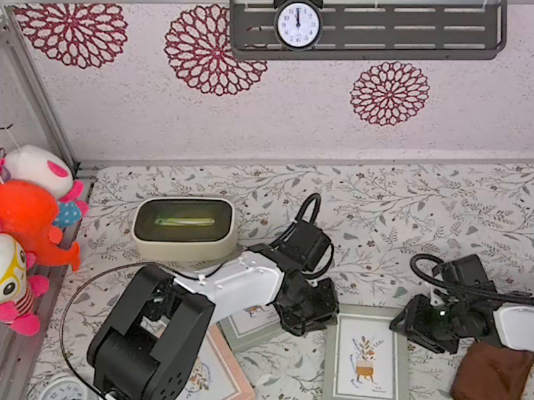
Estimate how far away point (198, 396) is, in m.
0.882
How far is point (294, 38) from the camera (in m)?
0.923
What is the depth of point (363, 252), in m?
1.081
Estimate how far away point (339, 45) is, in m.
0.957
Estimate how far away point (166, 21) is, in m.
1.006
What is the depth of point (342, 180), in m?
1.212
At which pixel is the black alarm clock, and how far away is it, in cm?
(297, 21), 91.3 cm
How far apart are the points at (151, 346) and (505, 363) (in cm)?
63.3
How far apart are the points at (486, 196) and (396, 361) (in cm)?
47.1
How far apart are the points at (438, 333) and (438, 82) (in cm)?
55.3
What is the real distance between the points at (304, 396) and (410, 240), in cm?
39.5
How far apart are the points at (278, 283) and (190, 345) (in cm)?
19.4
